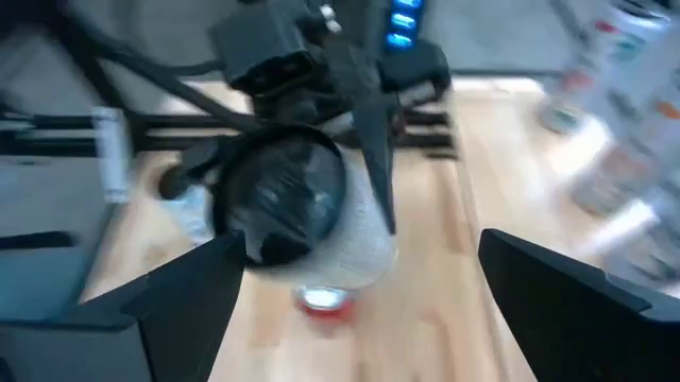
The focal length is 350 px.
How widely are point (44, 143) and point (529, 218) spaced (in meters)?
0.793

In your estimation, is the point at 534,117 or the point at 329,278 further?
the point at 534,117

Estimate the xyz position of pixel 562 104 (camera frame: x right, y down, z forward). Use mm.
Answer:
(271, -100, 411)

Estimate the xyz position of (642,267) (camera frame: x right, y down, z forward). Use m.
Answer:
(0.265, 0.070, 0.297)

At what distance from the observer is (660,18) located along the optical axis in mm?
313

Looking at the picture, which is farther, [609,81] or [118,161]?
[118,161]

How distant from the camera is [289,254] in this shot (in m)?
0.109

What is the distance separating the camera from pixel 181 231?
531 millimetres

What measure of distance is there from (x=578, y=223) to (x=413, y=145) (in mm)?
300

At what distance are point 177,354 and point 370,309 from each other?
1.375 feet

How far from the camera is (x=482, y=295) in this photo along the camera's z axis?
46.9cm

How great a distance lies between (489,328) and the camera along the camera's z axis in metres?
0.445

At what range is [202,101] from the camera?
0.539 meters

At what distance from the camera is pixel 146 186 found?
58.1cm

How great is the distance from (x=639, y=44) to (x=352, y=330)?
43.8 cm

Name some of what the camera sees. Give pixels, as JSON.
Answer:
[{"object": "can", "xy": [351, 244]}]

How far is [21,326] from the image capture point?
3.9 centimetres
